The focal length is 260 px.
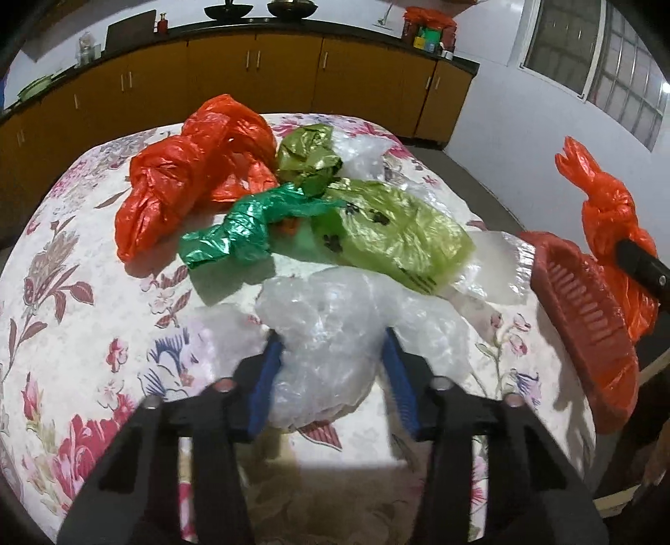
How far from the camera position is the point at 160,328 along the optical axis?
11.5cm

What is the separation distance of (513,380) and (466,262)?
0.278 feet

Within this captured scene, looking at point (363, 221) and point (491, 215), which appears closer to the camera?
point (363, 221)

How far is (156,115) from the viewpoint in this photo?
100.8 centimetres

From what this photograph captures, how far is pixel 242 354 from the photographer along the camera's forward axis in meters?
0.116

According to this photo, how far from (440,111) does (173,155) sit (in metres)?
2.013

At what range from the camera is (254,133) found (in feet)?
0.586

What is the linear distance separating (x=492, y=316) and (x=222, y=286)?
0.591 feet

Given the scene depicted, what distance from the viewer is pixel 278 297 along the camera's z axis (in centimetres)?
11.6

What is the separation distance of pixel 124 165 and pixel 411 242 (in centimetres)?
32.7

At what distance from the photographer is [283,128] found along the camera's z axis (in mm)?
308

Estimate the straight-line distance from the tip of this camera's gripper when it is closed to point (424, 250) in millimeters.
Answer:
72

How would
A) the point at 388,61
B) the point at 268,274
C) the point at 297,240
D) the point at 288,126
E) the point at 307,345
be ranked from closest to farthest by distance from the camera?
the point at 307,345
the point at 268,274
the point at 297,240
the point at 288,126
the point at 388,61

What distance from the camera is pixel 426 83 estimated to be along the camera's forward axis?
132.3 cm

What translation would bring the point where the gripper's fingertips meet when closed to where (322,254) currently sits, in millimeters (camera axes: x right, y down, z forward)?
(-7, -47, 39)

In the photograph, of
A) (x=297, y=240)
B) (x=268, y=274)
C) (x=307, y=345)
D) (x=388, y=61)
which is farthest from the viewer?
(x=388, y=61)

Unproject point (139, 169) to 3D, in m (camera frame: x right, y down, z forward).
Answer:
(-0.135, -0.072, 0.130)

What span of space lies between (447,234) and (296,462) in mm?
144

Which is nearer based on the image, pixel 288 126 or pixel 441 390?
pixel 441 390

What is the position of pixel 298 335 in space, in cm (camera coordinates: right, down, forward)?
(-1.5, 2.6, 10.7)

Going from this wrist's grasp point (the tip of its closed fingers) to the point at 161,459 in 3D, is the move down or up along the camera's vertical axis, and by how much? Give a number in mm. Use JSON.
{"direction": "down", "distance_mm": 17}

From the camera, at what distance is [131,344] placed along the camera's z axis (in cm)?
10.5

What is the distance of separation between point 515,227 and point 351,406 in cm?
164.1

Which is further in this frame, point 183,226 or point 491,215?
point 491,215

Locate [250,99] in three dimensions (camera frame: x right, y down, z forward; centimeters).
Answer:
(-47.6, -99.7, 117.0)

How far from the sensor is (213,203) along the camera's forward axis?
0.173m

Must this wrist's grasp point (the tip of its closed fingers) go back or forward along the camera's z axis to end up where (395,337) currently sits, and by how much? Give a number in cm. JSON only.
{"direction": "back", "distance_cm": 2.2}
